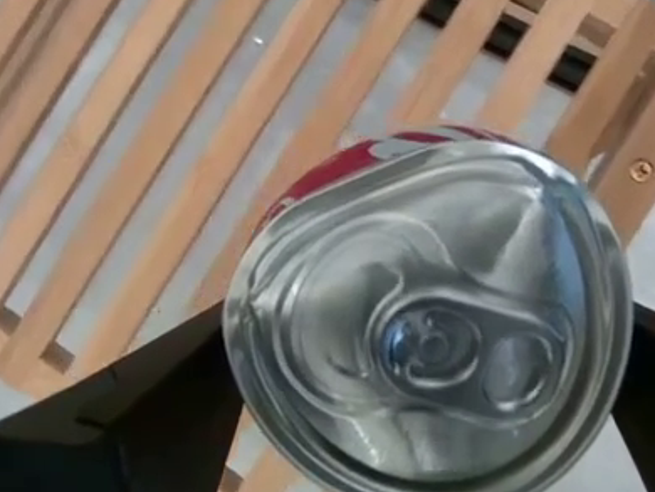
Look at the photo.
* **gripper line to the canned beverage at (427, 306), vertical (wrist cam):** Up: 0.018 m.
